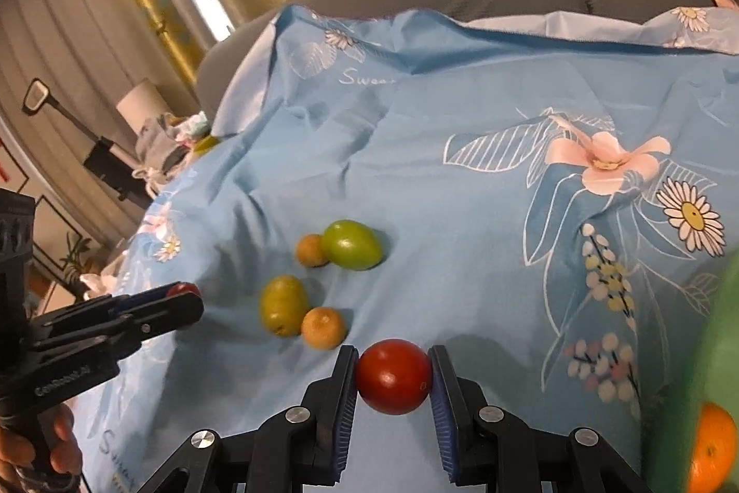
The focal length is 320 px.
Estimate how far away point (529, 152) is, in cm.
20.7
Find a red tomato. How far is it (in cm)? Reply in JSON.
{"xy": [392, 371], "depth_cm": 10.3}
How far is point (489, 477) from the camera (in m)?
0.07
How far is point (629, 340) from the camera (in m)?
0.10
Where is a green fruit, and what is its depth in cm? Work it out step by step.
Pixel: (349, 242)
Edge pixels: (322, 235), (382, 255)
Size in the image = sqrt((382 - 322)^2 + (255 - 235)^2) = 63 px
Physical size ≈ 4.4 cm
Distance from the camera = focal length * physical size / size in the image = 320 * 4.4 / 63 = 22.3 cm
